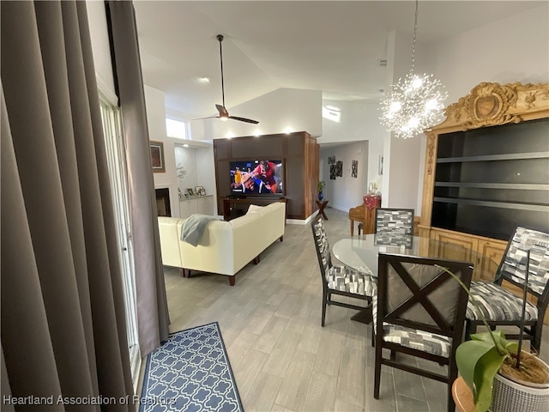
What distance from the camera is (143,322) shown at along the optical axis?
1866 millimetres

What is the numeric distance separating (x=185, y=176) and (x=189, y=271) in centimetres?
457

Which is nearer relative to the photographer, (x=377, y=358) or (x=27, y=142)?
(x=27, y=142)

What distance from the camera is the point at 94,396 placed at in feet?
2.41

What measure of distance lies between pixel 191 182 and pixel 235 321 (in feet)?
19.3

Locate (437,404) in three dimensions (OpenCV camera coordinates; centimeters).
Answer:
(100, 122, 145)

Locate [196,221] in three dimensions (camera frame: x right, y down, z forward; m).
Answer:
(-0.96, 0.20, 2.91)

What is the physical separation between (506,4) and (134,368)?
15.3 feet

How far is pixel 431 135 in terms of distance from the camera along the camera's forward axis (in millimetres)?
3045

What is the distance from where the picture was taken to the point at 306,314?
2416 mm

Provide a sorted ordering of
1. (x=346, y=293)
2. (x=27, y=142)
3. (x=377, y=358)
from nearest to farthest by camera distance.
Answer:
(x=27, y=142)
(x=377, y=358)
(x=346, y=293)

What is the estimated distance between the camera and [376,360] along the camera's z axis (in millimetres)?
1483

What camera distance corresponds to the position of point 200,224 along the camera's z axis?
113 inches

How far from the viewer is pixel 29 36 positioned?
1.77 ft

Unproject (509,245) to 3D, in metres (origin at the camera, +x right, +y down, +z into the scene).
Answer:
(2.00, 0.33, 2.02)

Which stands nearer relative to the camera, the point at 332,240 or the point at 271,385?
the point at 271,385

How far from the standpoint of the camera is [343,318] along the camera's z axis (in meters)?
2.33

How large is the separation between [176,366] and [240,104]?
659cm

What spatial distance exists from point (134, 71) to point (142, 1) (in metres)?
1.78

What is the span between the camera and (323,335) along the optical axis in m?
2.11

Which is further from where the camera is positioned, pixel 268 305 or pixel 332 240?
pixel 332 240

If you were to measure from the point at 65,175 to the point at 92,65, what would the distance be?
44cm

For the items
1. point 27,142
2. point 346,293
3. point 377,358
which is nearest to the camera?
point 27,142
